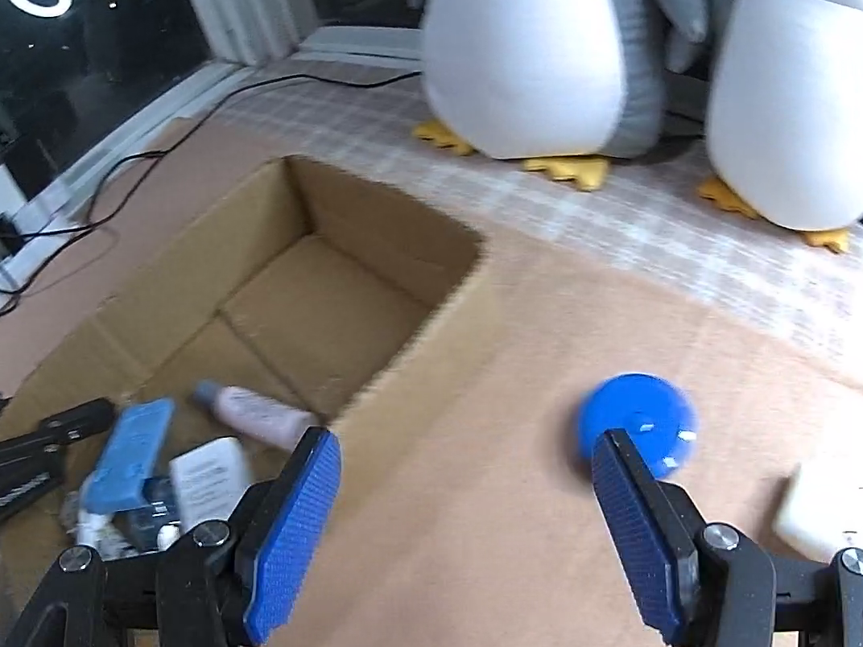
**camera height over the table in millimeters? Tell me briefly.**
The lens's height over the table is 203 mm.

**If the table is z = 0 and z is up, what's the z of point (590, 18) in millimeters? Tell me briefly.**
Point (590, 18) is 108 mm above the table.

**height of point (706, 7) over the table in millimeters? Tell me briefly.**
Relative to the table, the height of point (706, 7) is 117 mm.

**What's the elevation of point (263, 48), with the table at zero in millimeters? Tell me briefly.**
Measured up from the table, point (263, 48) is at 23 mm.

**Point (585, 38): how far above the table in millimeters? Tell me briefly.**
Point (585, 38) is 96 mm above the table.

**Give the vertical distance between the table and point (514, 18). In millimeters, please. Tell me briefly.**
Point (514, 18) is 108 mm above the table.

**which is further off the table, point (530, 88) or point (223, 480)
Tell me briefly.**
Of point (530, 88) and point (223, 480), point (530, 88) is higher.

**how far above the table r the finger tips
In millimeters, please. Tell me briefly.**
The fingertips are 80 mm off the table.

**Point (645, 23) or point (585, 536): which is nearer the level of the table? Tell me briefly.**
The one that's lower is point (585, 536).

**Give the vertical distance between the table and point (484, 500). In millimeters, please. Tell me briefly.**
Measured up from the table, point (484, 500) is at 0 mm.

